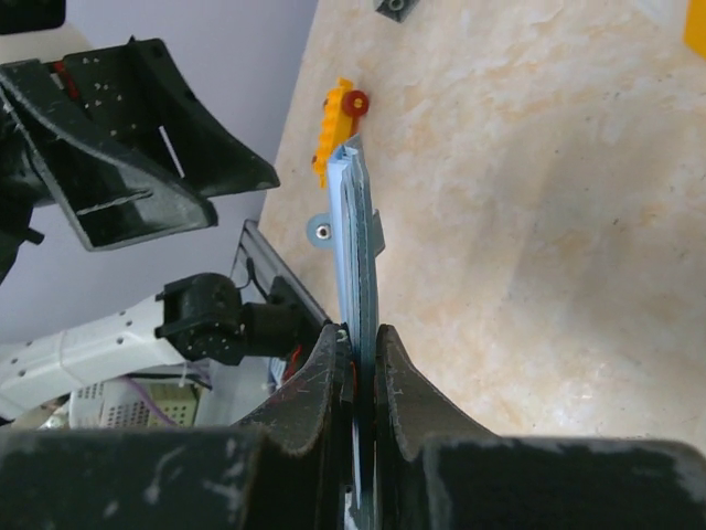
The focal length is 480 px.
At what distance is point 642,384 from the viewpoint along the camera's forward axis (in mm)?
229

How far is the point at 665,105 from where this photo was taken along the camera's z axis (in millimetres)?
237

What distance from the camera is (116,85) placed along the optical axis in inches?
11.24

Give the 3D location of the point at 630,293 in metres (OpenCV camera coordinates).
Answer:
(0.145, 0.015, 0.241)

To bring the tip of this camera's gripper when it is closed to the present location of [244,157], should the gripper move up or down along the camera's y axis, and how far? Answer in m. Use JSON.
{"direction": "up", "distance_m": 0.085}

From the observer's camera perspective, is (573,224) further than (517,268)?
No

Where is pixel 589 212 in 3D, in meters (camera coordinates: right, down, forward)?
(0.137, -0.030, 0.268)

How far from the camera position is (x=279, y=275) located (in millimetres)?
649

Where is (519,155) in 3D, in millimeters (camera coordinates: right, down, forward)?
(114, -75, 321)

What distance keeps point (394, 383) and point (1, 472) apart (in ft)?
0.225

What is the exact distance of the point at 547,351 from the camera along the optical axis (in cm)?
28.0

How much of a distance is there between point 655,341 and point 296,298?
429 mm

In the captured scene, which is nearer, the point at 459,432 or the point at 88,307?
the point at 459,432

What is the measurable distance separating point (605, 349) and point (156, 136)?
29.2cm

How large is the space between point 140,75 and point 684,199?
311 millimetres

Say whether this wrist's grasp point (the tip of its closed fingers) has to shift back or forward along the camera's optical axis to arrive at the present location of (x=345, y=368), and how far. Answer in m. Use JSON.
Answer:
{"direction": "back", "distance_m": 0.043}

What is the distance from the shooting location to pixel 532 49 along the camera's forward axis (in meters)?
0.322

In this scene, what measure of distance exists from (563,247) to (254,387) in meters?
0.518

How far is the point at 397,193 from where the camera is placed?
0.443 m

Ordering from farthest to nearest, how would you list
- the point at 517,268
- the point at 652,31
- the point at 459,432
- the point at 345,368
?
the point at 517,268 → the point at 652,31 → the point at 345,368 → the point at 459,432

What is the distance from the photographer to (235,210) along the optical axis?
798 millimetres

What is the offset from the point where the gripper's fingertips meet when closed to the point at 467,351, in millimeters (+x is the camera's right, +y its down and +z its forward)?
(78, 41, 190)

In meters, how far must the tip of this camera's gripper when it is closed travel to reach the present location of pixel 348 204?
0.050

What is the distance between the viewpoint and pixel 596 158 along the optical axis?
268mm

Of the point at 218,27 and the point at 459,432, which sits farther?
the point at 218,27

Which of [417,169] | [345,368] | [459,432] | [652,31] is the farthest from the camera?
[417,169]

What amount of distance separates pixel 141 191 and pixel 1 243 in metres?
0.171
